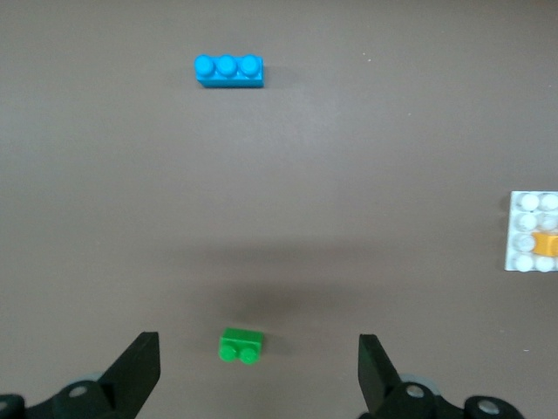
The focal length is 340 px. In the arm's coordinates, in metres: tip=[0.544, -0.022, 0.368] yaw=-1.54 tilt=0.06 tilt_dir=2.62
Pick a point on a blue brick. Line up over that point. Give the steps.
Blue brick: at (228, 71)
Going straight down, the gripper lands at: (283, 219)
Error right in the picture ≈ -0.072 m
Error up in the picture ≈ 0.217 m
Picture right, in the arm's axes = (cos(yaw), sin(yaw)) = (cos(-1.54), sin(-1.54)) = (0.031, -1.000)
Picture up, in the arm's axes = (-sin(yaw), cos(yaw)) = (1.000, 0.031)
Move = error right × picture right + error up × picture up = -0.072 × (0.031, -1.000) + 0.217 × (1.000, 0.031) = (0.215, 0.079) m
Goal = tip + move = (0.544, -0.022) + (0.215, 0.079) = (0.759, 0.057) m
Length of the move = √(0.215² + 0.079²) = 0.229 m
Lined up already (within 0.02 m)? 0.229 ≥ 0.02, so no
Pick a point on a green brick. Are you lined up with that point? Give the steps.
Green brick: at (240, 345)
Going straight down, the gripper lands at: (283, 219)
Error right in the picture ≈ -0.069 m
Error up in the picture ≈ -0.194 m
Picture right, in the arm's axes = (cos(yaw), sin(yaw)) = (cos(-1.54), sin(-1.54)) = (0.031, -1.000)
Picture up, in the arm's axes = (-sin(yaw), cos(yaw)) = (1.000, 0.031)
Move = error right × picture right + error up × picture up = -0.069 × (0.031, -1.000) + (-0.194) × (1.000, 0.031) = (-0.196, 0.063) m
Goal = tip + move = (0.544, -0.022) + (-0.196, 0.063) = (0.348, 0.041) m
Length of the move = √((-0.196)² + 0.063²) = 0.206 m
Lined up (within 0.02 m)? 0.206 ≥ 0.02, so no
